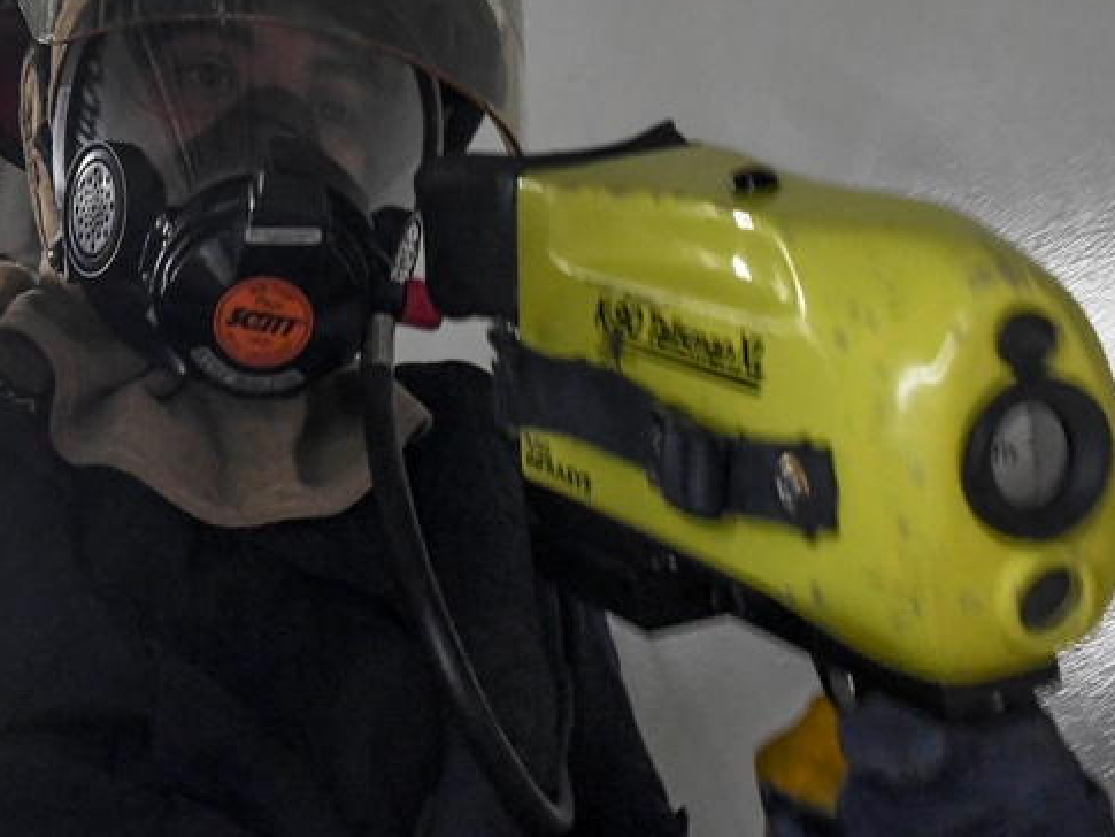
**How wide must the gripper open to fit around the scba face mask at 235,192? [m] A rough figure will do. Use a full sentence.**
The scba face mask at 235,192 has a width of 0.2 meters.

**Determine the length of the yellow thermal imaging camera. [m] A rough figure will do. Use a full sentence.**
Judging from the image, the yellow thermal imaging camera is about 0.3 meters long.

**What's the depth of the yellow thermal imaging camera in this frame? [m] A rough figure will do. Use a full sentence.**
The range from the camera to the yellow thermal imaging camera is 1.2 meters.

